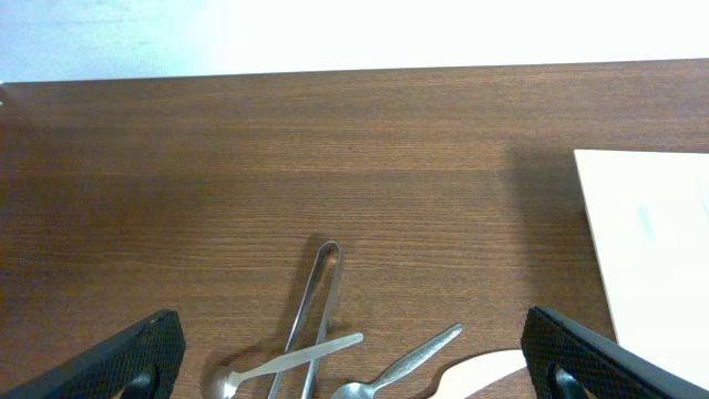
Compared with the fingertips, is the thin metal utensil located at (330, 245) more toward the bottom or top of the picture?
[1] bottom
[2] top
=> [2]
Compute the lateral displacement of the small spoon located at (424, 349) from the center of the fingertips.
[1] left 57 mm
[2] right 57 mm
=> [2]
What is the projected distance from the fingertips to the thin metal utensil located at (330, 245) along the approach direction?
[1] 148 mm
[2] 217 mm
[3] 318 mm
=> [2]
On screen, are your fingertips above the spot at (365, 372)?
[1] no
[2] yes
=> [2]
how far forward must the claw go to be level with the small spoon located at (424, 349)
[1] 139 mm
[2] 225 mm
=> [1]
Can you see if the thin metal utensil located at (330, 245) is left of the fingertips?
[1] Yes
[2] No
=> [1]
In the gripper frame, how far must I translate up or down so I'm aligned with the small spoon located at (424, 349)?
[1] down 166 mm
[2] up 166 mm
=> [1]
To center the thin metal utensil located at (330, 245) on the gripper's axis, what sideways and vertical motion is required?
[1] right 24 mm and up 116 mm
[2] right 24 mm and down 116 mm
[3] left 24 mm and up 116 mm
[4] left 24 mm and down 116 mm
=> [4]
